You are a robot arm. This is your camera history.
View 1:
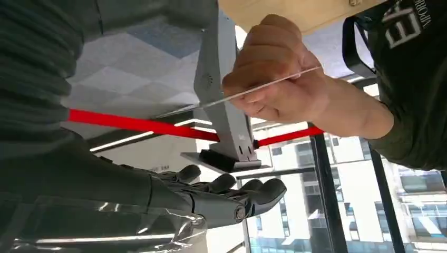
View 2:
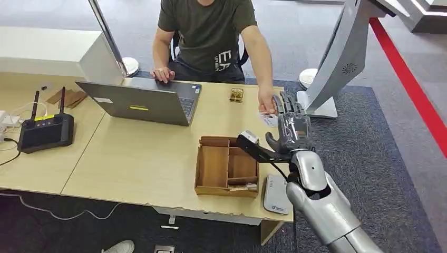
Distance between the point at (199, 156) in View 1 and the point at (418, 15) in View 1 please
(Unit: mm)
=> The distance is about 976 mm.
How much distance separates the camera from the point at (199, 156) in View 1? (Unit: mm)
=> Maybe 1179 mm.
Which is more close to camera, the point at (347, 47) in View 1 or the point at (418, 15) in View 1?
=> Closer: the point at (418, 15) in View 1
